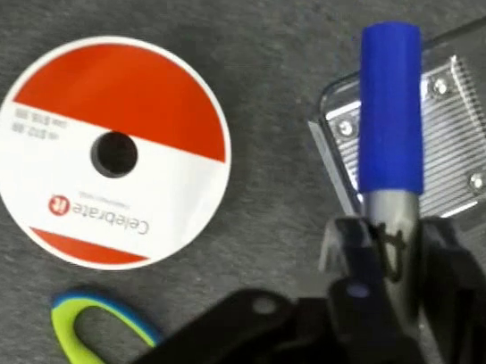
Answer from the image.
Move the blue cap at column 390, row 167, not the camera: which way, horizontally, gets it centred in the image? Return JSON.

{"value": "left"}

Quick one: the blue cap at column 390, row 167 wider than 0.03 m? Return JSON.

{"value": false}

